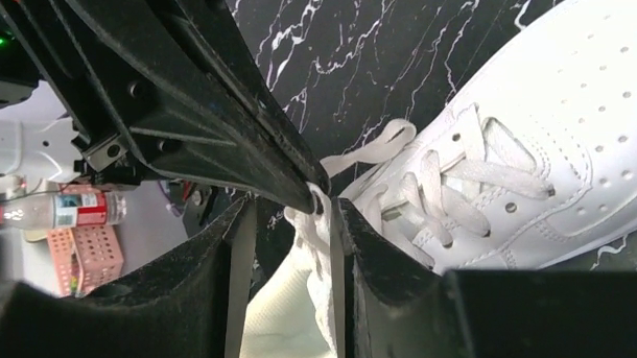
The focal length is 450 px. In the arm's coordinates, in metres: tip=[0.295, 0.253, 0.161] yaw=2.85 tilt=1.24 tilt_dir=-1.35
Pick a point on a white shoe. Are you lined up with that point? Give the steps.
White shoe: pixel (597, 122)
Going straight down, the gripper lands at: (409, 203)
Offset right in the picture ≈ 0.061 m
Offset up in the picture ≈ 0.027 m
Picture right, in the arm's axes = (cos(yaw), sin(yaw)) = (cos(2.85), sin(2.85)) = (-0.958, 0.287)
Picture up, in the arm's axes = (-sin(yaw), cos(yaw)) = (-0.287, -0.958)
Move = offset right × picture right + offset up × picture up = 0.061 × (-0.958, 0.287) + 0.027 × (-0.287, -0.958) = (-0.066, -0.008) m
Goal = tip + move = (0.295, 0.253) + (-0.066, -0.008) = (0.229, 0.245) m
Distance to move = √((-0.066)² + (-0.008)²) = 0.066 m
Lined up (within 0.02 m)? 0.066 ≥ 0.02, so no
